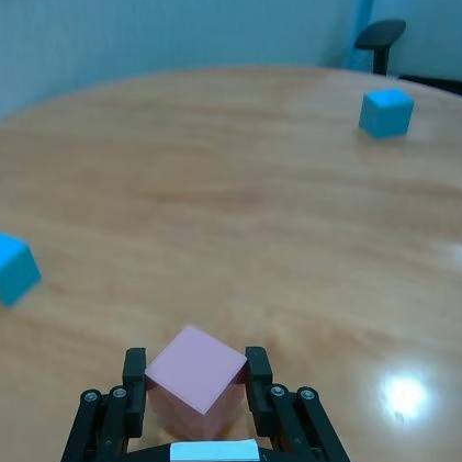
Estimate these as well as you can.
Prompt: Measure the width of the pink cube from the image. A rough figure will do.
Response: 39 millimeters

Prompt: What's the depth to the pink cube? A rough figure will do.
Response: 162 millimeters

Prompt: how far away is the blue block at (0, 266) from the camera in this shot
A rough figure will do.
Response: 251 millimeters

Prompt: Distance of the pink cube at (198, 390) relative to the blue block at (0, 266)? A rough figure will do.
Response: 148 millimeters

